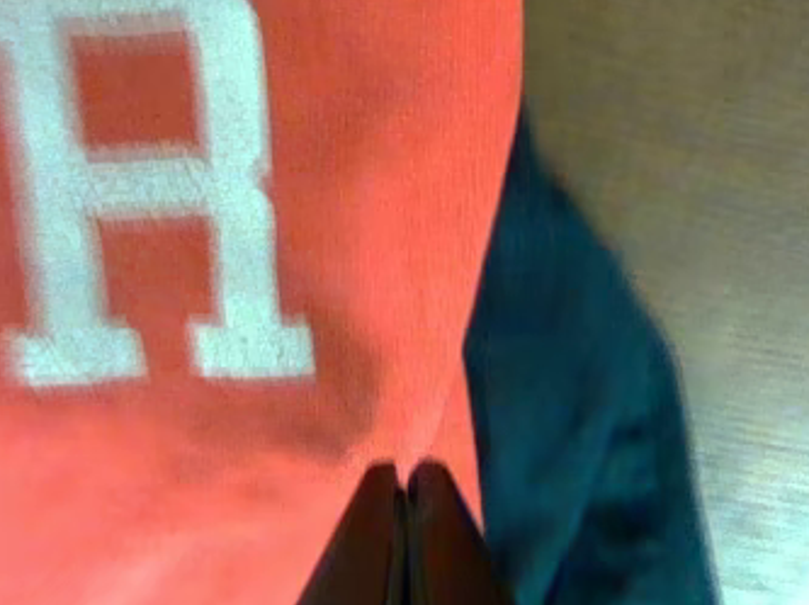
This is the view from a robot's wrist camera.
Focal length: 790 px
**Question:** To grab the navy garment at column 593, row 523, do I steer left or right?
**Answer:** right

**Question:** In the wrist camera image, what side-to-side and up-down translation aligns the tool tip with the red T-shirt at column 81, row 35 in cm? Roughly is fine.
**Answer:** left 4, up 5

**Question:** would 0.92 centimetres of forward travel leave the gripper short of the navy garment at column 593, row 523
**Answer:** yes

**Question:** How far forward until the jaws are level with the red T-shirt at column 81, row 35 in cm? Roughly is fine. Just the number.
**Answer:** 2

